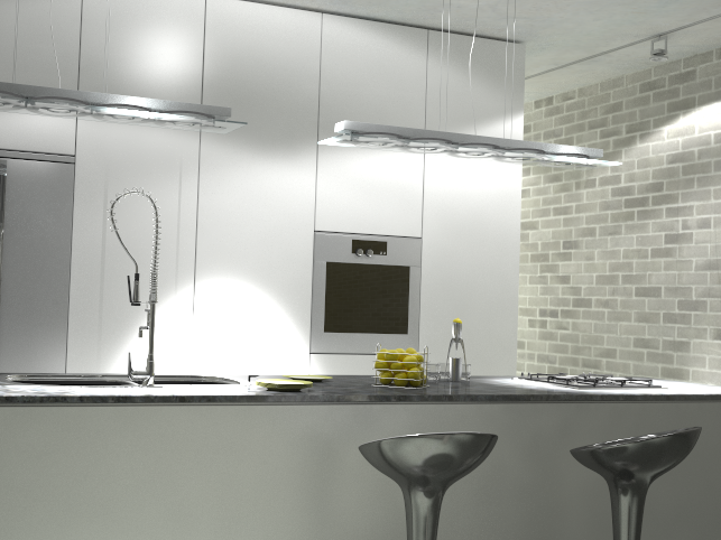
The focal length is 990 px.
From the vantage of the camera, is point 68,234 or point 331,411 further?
point 68,234

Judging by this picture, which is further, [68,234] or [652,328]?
[652,328]

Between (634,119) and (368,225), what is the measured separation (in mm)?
2354

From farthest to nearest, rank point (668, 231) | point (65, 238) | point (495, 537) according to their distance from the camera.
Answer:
point (668, 231) → point (65, 238) → point (495, 537)

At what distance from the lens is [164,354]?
5279mm

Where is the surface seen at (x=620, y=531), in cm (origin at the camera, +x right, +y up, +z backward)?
(92, -93, -360)

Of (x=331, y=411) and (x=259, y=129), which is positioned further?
(x=259, y=129)

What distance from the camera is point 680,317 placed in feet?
21.6

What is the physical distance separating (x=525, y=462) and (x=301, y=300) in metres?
2.00

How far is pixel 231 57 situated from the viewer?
5474mm

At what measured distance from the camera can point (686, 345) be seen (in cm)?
652

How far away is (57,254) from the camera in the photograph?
4999 millimetres

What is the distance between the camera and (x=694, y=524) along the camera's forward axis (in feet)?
14.3

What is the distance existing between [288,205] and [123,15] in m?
1.37

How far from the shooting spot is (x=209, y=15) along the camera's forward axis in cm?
542

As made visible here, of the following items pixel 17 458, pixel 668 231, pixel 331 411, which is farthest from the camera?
pixel 668 231

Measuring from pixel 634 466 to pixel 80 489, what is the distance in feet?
6.13

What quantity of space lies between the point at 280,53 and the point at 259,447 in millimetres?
2805

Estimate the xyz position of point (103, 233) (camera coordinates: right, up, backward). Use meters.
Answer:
(-1.35, 0.19, -5.14)

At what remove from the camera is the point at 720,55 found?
20.9 ft

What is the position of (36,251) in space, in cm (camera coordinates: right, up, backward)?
(-165, 9, -495)

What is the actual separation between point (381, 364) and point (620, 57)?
3.57 meters

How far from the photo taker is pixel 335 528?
3.63 m
